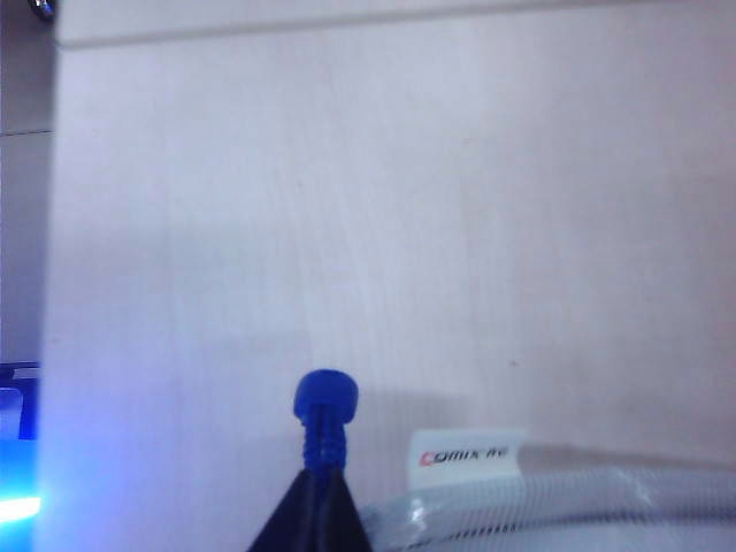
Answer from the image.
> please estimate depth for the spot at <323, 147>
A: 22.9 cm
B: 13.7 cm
A
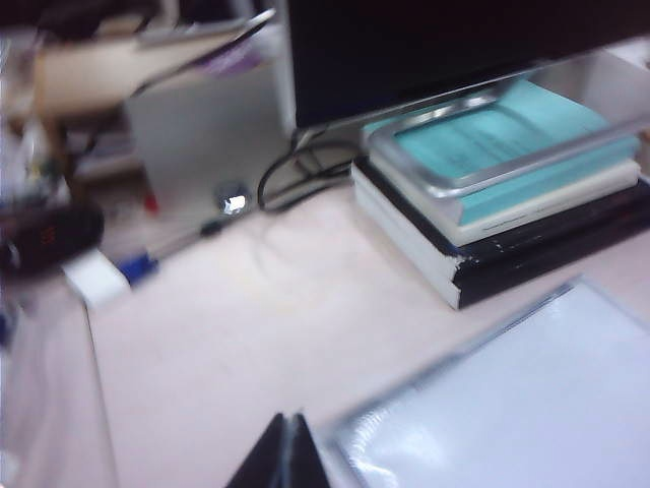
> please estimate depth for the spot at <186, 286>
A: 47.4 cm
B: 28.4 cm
A
